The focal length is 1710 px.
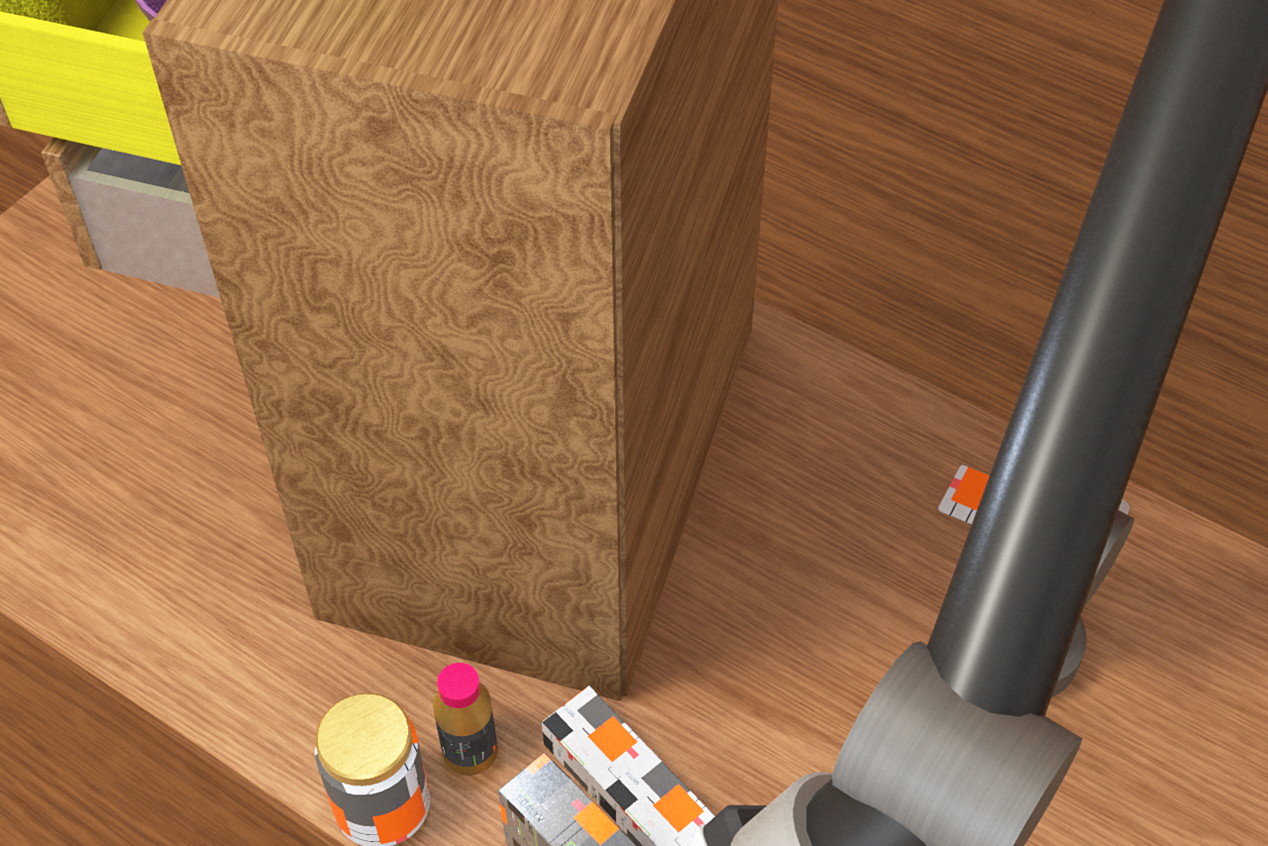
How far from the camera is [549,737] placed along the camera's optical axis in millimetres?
1288

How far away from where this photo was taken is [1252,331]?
267.2cm

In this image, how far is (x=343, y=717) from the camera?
1.197 meters

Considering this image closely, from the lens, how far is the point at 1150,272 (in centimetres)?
72.6

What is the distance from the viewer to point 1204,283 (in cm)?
273.2

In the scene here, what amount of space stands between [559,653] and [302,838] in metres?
1.002

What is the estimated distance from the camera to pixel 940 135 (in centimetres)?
294.1

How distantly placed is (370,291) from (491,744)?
41.7 cm

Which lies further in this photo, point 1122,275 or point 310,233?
point 310,233

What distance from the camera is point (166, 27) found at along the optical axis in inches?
35.55

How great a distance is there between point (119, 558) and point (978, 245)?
1735 mm

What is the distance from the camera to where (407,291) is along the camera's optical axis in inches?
39.64

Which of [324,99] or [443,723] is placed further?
[443,723]

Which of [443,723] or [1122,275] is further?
[443,723]

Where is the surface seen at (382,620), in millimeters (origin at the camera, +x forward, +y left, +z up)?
(1346, 198, -156)

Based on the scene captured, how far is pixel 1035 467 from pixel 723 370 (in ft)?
2.400

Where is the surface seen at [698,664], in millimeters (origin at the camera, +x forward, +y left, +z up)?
(1354, -51, -191)
